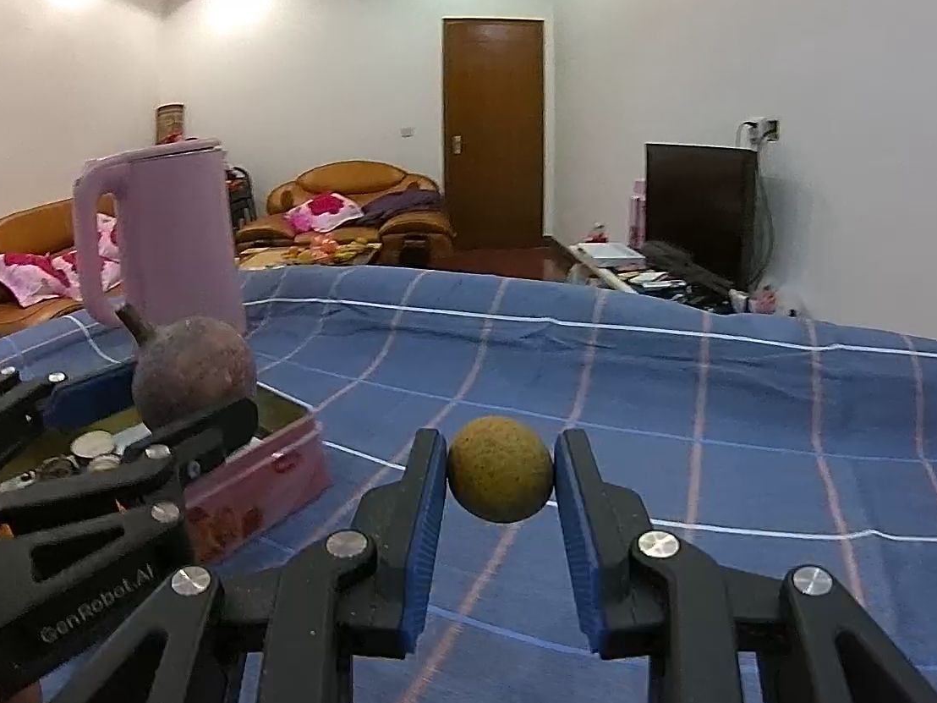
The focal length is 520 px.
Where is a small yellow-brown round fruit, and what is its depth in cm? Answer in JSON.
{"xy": [501, 467], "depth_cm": 11.2}
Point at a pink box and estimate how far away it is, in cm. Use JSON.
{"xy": [261, 480], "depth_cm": 23.7}
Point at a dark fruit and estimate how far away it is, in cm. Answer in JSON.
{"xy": [193, 370], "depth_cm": 15.1}
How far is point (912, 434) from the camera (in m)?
0.28
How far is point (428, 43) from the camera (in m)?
3.98
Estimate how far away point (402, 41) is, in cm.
393.5
